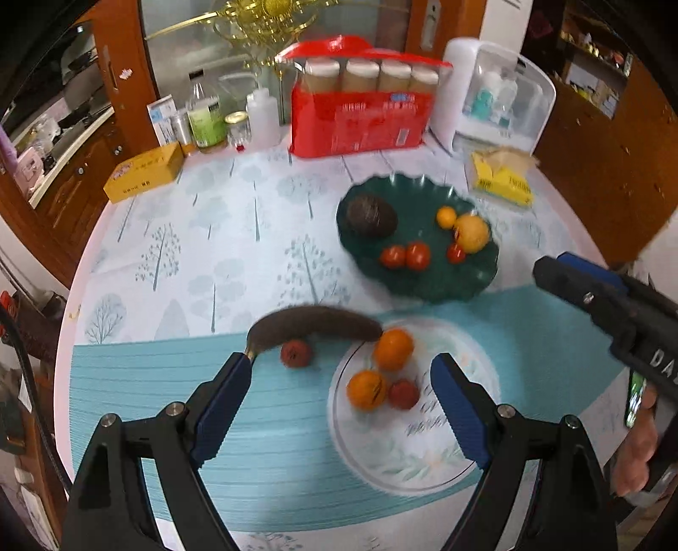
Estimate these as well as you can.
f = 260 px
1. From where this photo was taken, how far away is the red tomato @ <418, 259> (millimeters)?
306 millimeters
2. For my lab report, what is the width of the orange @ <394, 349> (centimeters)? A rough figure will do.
3 centimeters
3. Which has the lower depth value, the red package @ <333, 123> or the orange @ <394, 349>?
the orange
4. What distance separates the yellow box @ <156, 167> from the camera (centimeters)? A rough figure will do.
38 centimeters
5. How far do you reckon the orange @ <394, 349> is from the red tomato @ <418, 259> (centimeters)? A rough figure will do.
12 centimeters
